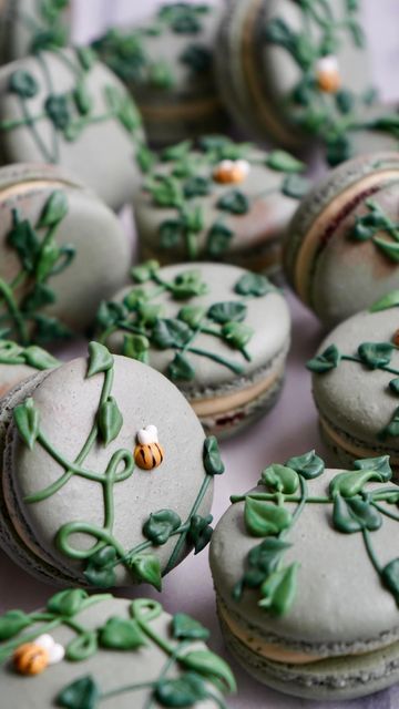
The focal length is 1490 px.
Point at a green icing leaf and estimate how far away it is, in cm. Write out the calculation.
Pixel: (210, 668)
Opposite edges: (178, 655), (236, 687)
Span in pixels = √((236 - 178)² + (687 - 655)²) = 66 px
True span ≈ 1.2 cm
Distance = focal length × true span / span in pixels = 1490 × 1.2 / 66 = 27.1 cm
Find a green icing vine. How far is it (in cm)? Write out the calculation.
Pixel: (111, 478)
Opposite edges: (89, 345), (160, 588)
Span in pixels = √((160 - 89)² + (588 - 345)²) = 253 px
True span ≈ 4.9 cm
Distance = focal length × true span / span in pixels = 1490 × 4.9 / 253 = 28.9 cm
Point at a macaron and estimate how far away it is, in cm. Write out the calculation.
Pixel: (204, 337)
Opposite edges: (122, 290), (282, 383)
Span in pixels = √((282 - 122)² + (383 - 290)²) = 185 px
True span ≈ 4.1 cm
Distance = focal length × true span / span in pixels = 1490 × 4.1 / 185 = 33.0 cm
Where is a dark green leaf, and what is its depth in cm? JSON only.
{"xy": [27, 422], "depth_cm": 28.3}
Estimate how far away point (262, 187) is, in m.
0.371
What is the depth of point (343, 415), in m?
0.309
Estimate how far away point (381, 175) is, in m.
0.337
